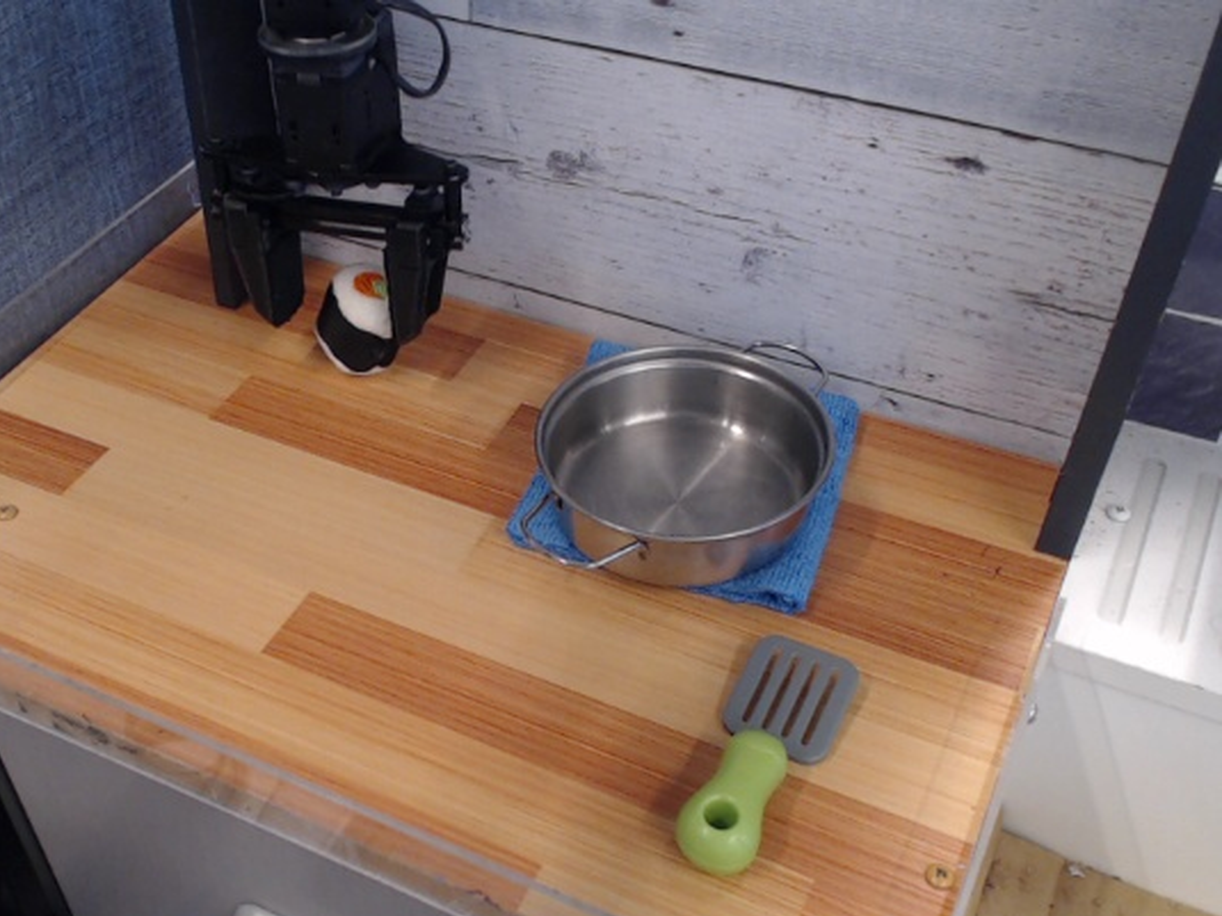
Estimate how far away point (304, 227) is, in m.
0.514
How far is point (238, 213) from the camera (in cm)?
50.8
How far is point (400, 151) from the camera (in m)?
0.500
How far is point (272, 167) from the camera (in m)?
0.496
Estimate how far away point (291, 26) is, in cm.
45.7
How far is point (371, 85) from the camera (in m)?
0.487
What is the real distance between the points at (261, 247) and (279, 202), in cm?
1.8
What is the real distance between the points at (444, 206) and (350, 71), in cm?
5.5
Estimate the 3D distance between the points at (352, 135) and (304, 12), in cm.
4.4
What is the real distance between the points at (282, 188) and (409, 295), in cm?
6.7
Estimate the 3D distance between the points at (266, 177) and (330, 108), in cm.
5.9
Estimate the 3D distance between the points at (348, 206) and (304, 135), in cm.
3.4
